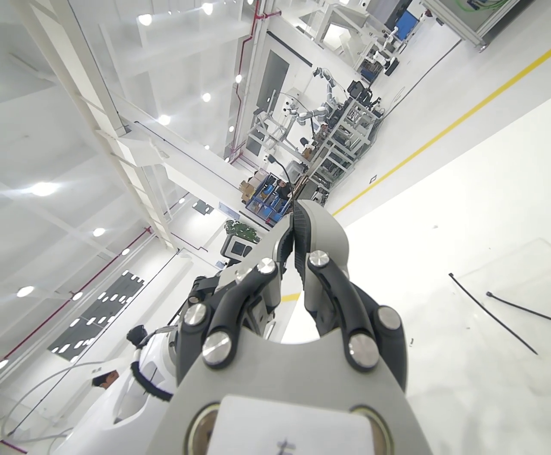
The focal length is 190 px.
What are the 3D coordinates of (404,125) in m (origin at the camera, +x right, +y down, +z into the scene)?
(1.800, -1.397, 3.065)

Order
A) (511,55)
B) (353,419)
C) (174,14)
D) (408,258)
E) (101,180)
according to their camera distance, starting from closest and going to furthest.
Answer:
(353,419), (408,258), (511,55), (174,14), (101,180)

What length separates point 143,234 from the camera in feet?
20.626

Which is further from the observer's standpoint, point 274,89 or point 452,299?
point 274,89

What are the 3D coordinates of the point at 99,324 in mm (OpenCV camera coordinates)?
(-5227, 3014, 5193)

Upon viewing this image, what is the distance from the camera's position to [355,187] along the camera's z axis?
340.8 cm

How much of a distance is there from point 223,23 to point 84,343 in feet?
28.718

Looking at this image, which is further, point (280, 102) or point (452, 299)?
point (280, 102)

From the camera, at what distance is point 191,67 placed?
4.642m

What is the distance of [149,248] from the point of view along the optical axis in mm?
6410

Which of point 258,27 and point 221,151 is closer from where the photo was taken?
point 258,27

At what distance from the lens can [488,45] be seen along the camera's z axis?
2131 mm

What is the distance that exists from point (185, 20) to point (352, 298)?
19.786ft

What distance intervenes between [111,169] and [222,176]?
8.071 ft

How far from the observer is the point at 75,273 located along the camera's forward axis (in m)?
4.833

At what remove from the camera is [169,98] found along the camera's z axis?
4710 millimetres

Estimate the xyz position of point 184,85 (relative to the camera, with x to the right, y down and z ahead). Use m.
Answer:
(-2.713, -3.215, 4.827)

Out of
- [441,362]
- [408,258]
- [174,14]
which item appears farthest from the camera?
[174,14]

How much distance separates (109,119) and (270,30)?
469.0 centimetres

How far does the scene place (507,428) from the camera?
0.159 meters

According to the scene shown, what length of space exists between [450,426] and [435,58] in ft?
16.260

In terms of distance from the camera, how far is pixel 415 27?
15.364ft

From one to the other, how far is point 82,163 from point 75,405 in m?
5.591
